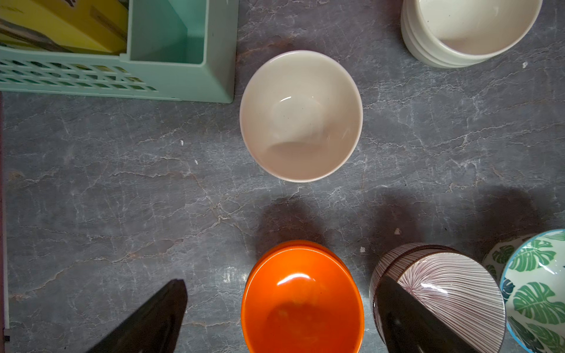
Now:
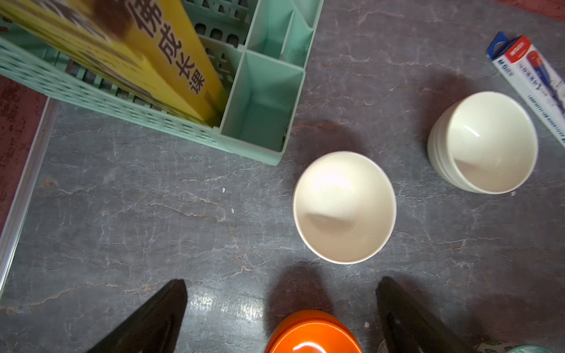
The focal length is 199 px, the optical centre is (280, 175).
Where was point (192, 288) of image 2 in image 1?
[174, 246]
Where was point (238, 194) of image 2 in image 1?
[198, 143]
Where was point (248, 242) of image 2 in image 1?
[219, 190]
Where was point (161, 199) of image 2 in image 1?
[122, 167]
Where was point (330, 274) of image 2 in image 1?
[313, 205]
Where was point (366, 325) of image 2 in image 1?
[362, 250]
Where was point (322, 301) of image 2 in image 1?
[309, 234]
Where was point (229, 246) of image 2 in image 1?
[201, 199]
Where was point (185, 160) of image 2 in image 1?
[136, 121]
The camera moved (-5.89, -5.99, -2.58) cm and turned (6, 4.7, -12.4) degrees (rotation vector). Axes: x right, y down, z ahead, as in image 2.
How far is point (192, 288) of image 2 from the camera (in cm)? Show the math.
Same point in image 1: (174, 246)
Lens distortion: small, but non-square pixels can throw off triangulation
Depth ≈ 25.8 cm
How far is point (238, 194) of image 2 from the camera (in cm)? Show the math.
Same point in image 1: (198, 143)
Lens distortion: small
Corrected for the turn = (198, 143) rotated by (-6, -4.7, 12.4) degrees = (187, 144)
Disparity in x = 187 - 238 = -51 px
Pixels from centre = 187 - 280 = -93 px
Depth = (focal length × move right - pixels from centre × move ahead) / disparity = (199 × (-5.89) - (-93) × (-2.58)) / (-51) = (-1172.11 - 239.94) / (-51) = -1412.05 / (-51) = 27.7 cm
